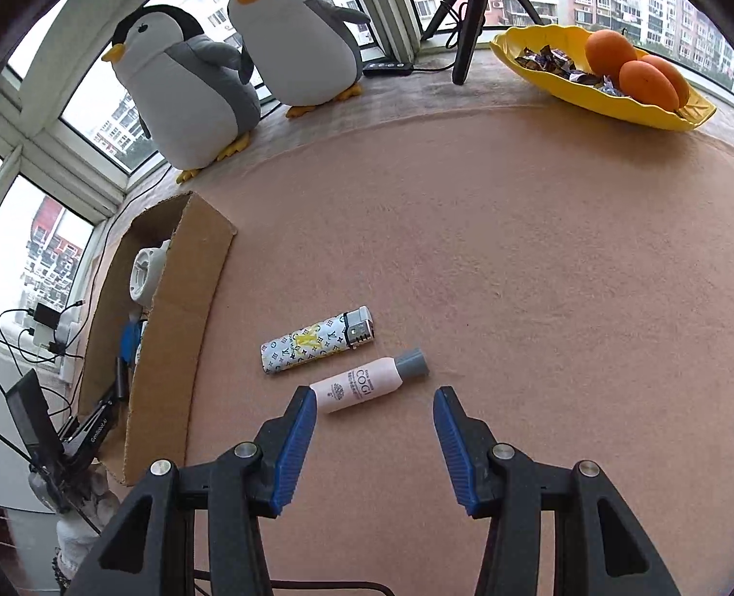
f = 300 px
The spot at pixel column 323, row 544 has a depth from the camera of 14.4 centimeters.
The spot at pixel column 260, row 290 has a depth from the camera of 23.6 centimeters.
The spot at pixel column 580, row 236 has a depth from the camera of 16.3 centimeters.
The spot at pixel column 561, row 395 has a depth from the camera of 13.6 centimeters.
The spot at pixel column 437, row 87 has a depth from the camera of 27.4 centimeters.
